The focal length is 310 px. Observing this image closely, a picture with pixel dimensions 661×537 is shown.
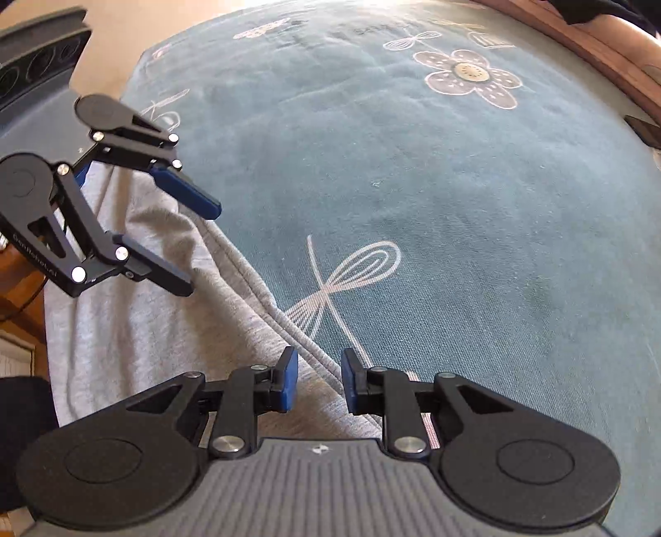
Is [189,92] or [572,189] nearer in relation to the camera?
[572,189]

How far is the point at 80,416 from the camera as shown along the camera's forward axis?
182 mm

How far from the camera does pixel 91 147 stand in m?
0.133

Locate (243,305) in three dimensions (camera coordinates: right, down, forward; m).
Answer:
(-0.049, 0.013, 0.191)

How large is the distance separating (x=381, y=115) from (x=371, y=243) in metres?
0.164

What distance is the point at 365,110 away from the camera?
289 millimetres

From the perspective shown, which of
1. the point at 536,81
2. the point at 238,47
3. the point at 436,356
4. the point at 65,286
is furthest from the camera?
the point at 238,47

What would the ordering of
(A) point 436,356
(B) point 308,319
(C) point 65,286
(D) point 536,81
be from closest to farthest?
(C) point 65,286, (A) point 436,356, (B) point 308,319, (D) point 536,81

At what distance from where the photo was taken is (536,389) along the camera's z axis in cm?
16.1

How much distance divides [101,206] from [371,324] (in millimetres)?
326

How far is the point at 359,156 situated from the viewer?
25.7cm

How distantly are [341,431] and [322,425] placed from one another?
0.034 feet

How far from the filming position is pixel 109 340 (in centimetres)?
21.4

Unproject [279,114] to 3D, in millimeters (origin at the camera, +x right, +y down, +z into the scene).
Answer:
(-47, -192, 307)

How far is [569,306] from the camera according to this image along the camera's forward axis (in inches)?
6.98

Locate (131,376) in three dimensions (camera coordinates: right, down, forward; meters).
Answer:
(-0.146, 0.071, 0.198)

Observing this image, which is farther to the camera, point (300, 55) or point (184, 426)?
point (300, 55)

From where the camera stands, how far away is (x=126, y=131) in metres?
0.158

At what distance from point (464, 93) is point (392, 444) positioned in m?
0.387

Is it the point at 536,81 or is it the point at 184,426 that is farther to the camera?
the point at 536,81

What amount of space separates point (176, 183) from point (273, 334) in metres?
0.120

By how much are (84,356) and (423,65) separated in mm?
519

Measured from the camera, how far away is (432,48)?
35.2cm
